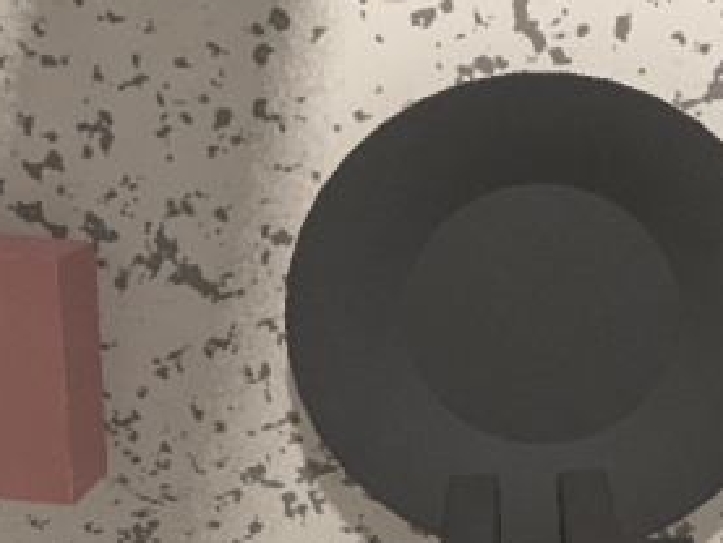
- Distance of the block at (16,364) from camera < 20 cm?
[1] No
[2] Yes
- [1]
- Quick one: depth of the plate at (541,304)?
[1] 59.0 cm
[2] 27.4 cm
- [2]
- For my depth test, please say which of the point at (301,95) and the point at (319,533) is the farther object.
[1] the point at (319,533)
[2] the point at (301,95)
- [1]
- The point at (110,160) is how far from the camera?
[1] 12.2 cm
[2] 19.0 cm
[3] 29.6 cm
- [3]
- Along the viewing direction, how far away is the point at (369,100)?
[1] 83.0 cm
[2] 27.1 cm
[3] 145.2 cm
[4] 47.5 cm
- [2]
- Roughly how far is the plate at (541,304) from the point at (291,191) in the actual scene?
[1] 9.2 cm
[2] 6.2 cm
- [1]
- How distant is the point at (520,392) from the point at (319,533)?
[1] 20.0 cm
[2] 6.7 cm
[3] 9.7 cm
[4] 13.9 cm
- [3]
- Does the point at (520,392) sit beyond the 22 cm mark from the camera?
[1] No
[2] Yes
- [2]
